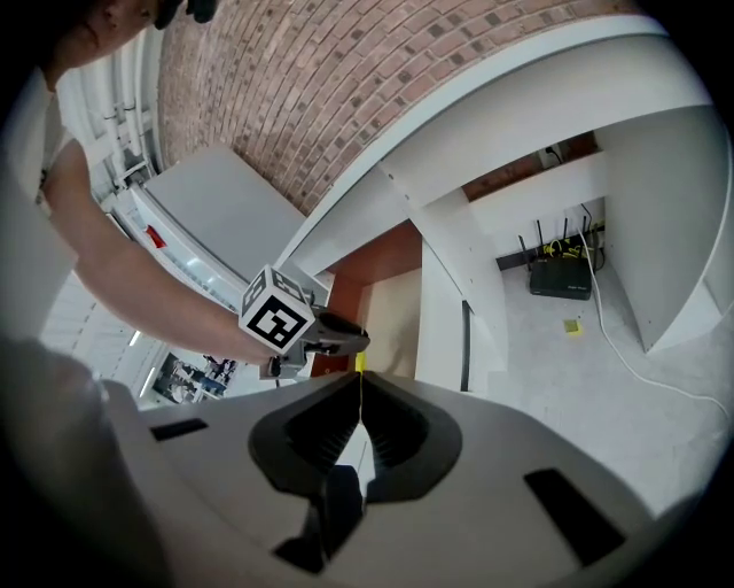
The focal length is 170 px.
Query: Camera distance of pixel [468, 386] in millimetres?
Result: 268 mm
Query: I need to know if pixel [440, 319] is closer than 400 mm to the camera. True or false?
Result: true
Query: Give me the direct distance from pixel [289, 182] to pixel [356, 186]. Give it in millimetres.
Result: 890 mm
